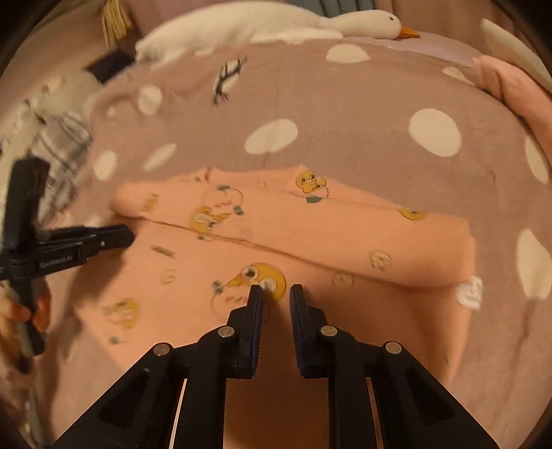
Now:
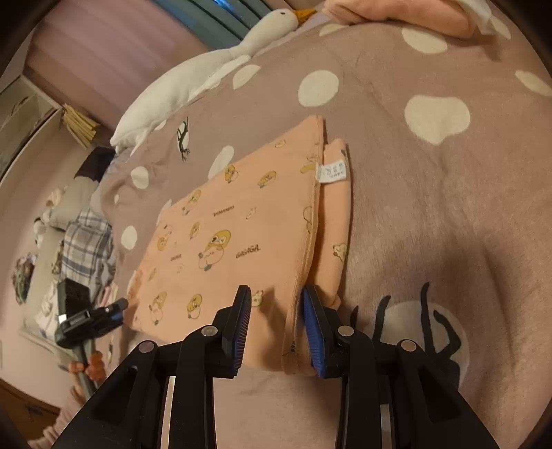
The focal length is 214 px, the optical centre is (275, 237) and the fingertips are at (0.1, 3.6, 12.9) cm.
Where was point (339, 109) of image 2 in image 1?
[455, 176]
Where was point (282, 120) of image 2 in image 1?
[380, 136]
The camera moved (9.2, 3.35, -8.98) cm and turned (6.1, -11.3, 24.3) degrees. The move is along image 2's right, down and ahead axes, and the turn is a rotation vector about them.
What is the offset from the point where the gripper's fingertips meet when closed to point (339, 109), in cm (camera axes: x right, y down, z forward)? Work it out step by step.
Same point in image 1: (455, 176)
Lens distortion: too large to triangulate
Depth by eye ≈ 21.0 cm
Right of the camera ≈ 7.4 cm
Down from the camera ≈ -15.0 cm
Offset = (right, down, depth) - fingertips = (7.4, -15.0, 21.0) - (0.1, 3.6, 12.9) = (7.3, -18.6, 8.1) cm
Would closing now pinch that exact spot? no
